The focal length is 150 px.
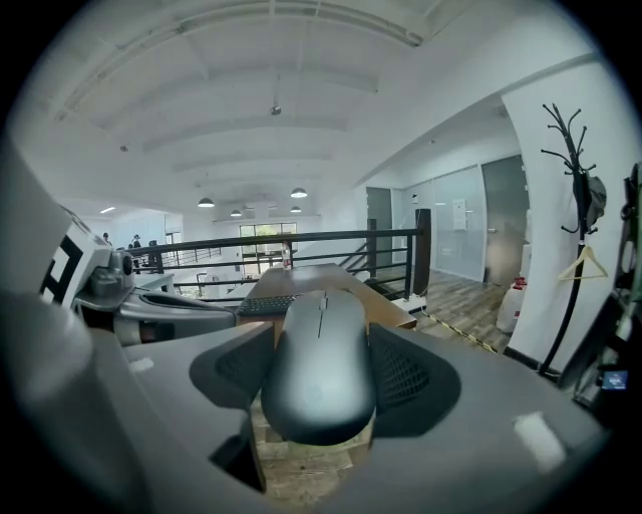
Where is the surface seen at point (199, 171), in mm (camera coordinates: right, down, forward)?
(-4052, -2748, 3883)

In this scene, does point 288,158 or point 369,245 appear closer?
point 369,245

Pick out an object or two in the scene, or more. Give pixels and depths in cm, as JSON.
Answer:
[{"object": "mouse", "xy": [318, 365], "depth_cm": 7.0}]

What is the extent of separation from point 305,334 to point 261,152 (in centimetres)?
518.4

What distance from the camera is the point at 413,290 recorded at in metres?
1.901

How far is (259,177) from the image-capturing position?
5.141m

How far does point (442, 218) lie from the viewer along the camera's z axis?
10.085ft

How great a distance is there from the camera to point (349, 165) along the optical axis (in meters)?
3.471

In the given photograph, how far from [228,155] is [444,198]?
6.011 metres

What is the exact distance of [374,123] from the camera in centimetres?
215.6

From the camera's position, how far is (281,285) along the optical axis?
82.1cm

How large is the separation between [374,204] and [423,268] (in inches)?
118.81

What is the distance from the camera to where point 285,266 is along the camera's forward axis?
1.187 metres

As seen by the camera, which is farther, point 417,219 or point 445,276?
point 445,276

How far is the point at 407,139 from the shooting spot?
156.6cm

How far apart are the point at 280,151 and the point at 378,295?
493.1 cm

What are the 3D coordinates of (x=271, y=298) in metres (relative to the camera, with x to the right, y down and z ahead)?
(-0.203, 0.187, 0.594)

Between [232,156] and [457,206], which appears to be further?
[232,156]
